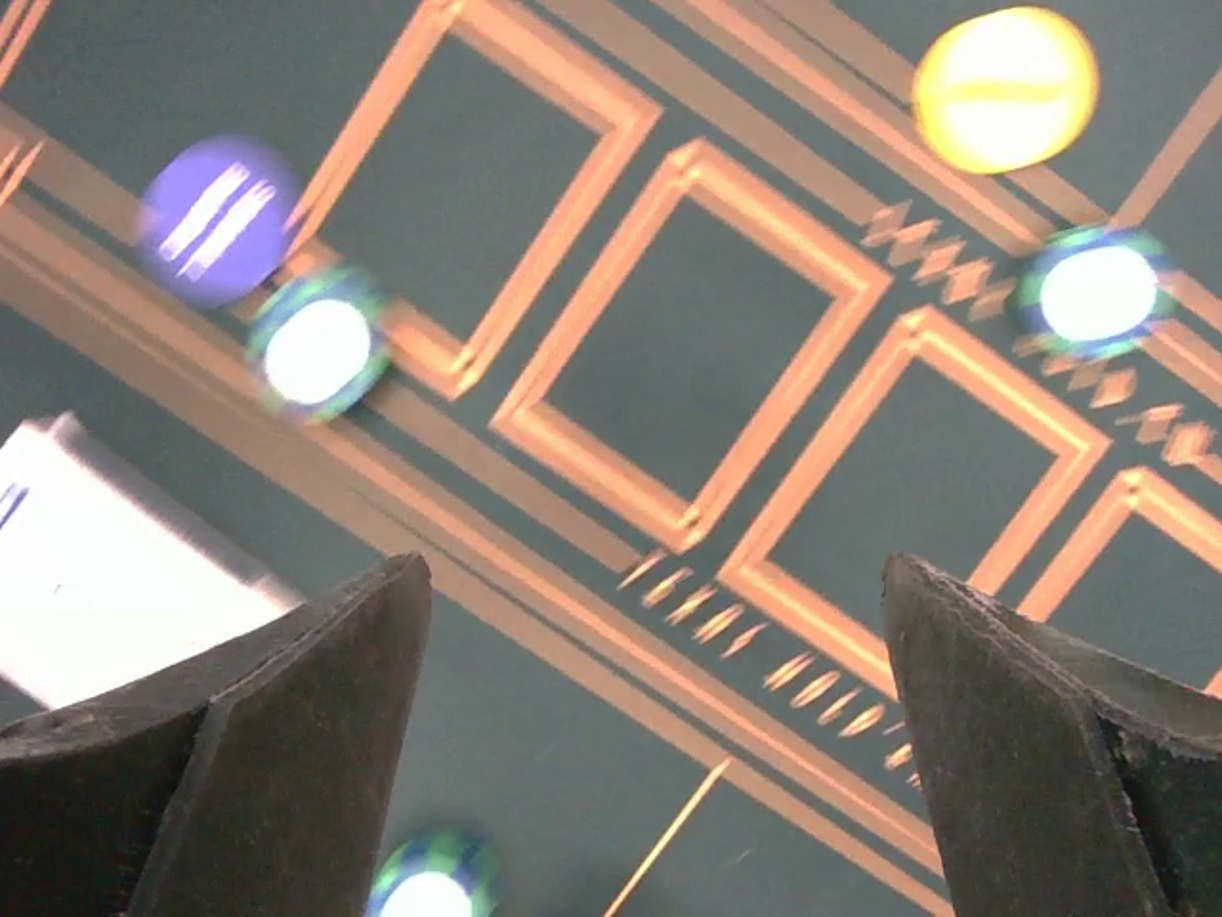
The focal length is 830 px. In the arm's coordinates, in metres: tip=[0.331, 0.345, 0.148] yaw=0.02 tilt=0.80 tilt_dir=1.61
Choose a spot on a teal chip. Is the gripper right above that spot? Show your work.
Teal chip: at (1095, 291)
Spot straight below the gripper: (660, 542)
Offset right in the image ~ 0.134 m
Offset up in the image ~ 0.079 m
Image right, in the arm's axes = (cos(yaw), sin(yaw)) = (cos(0.02), sin(0.02)) = (1.000, 0.020)
Image up, in the arm's axes = (-sin(yaw), cos(yaw)) = (-0.020, 1.000)
Move = offset right * image right + offset up * image up = 0.134 * (1.000, 0.020) + 0.079 * (-0.020, 1.000) = (0.132, 0.082) m
New position = tip + move = (0.331, 0.345) + (0.132, 0.082) = (0.463, 0.427) m
Length of the move = sqrt(0.132**2 + 0.082**2) = 0.155 m
Lined up (within 0.02 m)? 0.155 >= 0.02, so no
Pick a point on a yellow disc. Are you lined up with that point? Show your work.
Yellow disc: at (1005, 88)
Spot straight below the gripper: (660, 542)
Offset right in the image ~ 0.109 m
Offset up in the image ~ 0.145 m
Image right, in the arm's axes = (cos(yaw), sin(yaw)) = (cos(0.02), sin(0.02)) = (1.000, 0.020)
Image up, in the arm's axes = (-sin(yaw), cos(yaw)) = (-0.020, 1.000)
Move = offset right * image right + offset up * image up = 0.109 * (1.000, 0.020) + 0.145 * (-0.020, 1.000) = (0.106, 0.147) m
New position = tip + move = (0.331, 0.345) + (0.106, 0.147) = (0.437, 0.492) m
Length of the move = sqrt(0.106**2 + 0.147**2) = 0.181 m
Lined up (within 0.02 m)? 0.181 >= 0.02, so no
